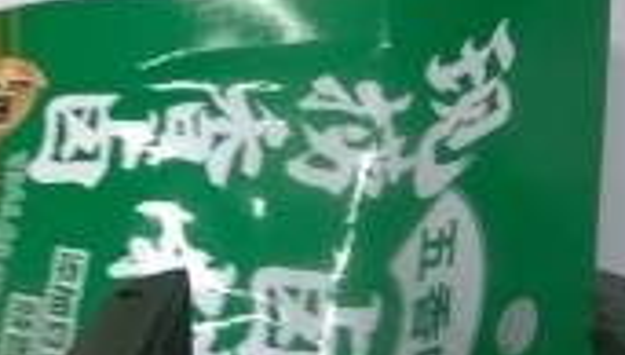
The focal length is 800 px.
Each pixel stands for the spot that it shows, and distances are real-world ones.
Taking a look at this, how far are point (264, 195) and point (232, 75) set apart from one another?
0.092ft

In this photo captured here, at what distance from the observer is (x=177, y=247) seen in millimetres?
142

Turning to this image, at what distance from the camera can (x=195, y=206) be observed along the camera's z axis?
145 mm

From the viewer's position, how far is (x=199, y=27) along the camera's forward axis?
165 mm

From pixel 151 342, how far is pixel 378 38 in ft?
0.290

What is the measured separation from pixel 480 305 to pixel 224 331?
0.043 meters

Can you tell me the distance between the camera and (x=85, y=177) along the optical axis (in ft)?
0.505

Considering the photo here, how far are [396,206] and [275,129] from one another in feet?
0.091

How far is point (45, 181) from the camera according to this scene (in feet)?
0.512

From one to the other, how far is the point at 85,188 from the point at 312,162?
0.146 feet

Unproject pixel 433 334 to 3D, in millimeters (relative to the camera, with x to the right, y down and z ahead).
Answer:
(19, 25, 123)

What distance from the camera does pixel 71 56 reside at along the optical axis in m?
0.170

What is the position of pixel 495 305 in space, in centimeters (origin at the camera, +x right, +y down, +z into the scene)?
(2.7, 1.9, 11.8)

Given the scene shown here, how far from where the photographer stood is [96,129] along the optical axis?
0.520 ft

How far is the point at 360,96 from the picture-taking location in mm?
149

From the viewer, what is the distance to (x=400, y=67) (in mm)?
149

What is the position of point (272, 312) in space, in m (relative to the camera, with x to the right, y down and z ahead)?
(-0.007, 0.023, 0.133)
